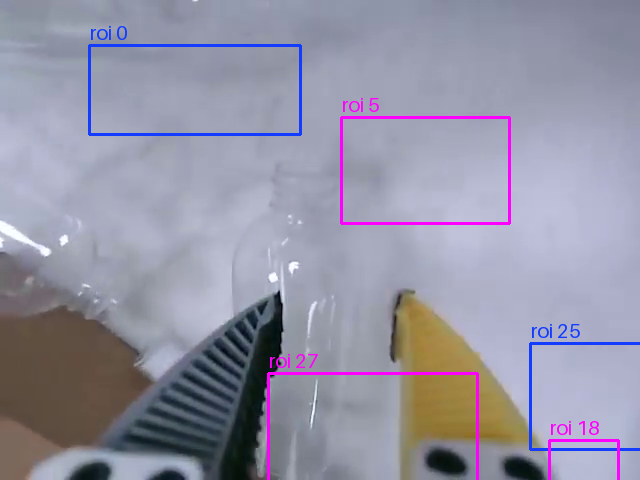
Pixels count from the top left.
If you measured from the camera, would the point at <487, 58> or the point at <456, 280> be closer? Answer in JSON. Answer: {"estimate": "point at <487, 58>"}
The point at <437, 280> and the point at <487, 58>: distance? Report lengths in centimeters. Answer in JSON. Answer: {"estimate_cm": 8.1}
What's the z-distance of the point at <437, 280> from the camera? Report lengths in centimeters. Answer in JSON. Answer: {"estimate_cm": 17.8}
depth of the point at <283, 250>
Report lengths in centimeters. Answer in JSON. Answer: {"estimate_cm": 17.6}
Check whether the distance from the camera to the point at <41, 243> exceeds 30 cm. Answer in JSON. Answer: {"estimate": false}
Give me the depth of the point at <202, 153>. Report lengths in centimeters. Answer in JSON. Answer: {"estimate_cm": 16.2}
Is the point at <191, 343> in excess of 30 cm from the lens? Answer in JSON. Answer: {"estimate": false}
